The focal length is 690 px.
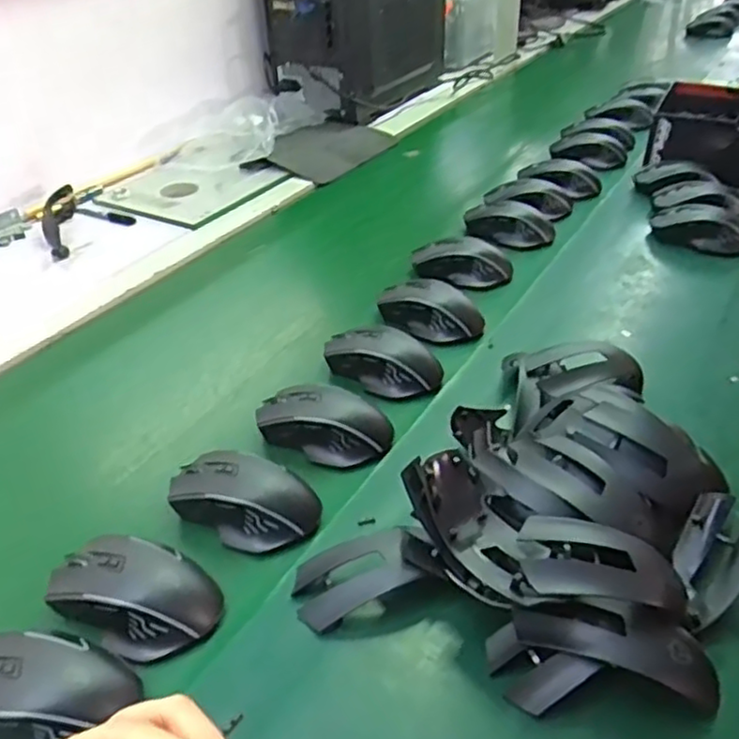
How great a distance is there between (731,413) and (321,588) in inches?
15.46

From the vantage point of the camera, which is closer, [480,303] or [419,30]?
[480,303]

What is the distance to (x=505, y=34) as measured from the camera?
1574mm

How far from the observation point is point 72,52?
97.3 centimetres

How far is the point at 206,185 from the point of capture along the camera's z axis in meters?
1.069

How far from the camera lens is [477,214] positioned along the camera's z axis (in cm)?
91.9

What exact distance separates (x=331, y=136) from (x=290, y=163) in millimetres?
158

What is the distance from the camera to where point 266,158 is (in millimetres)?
1086

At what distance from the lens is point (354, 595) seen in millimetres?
448

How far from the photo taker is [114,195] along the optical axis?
1.035 m

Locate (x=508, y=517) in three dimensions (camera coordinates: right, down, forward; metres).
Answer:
(0.093, 0.098, 0.460)

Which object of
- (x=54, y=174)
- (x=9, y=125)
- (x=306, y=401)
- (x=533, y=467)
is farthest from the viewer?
(x=54, y=174)

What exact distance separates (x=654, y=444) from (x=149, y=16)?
98.9 cm

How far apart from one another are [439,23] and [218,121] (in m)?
0.480

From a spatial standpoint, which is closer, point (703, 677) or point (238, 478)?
point (703, 677)

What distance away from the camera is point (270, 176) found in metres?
1.085

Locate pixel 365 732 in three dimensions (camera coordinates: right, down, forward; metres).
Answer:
(-0.002, 0.208, 0.396)

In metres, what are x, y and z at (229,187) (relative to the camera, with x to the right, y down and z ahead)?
(-0.218, -0.284, 1.074)

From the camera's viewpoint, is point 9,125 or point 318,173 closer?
point 9,125

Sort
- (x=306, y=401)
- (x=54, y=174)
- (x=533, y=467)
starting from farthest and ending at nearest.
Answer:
(x=54, y=174), (x=306, y=401), (x=533, y=467)

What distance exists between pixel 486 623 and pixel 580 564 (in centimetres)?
7.5

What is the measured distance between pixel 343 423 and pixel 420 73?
3.326 feet

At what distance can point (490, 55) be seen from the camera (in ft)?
5.283
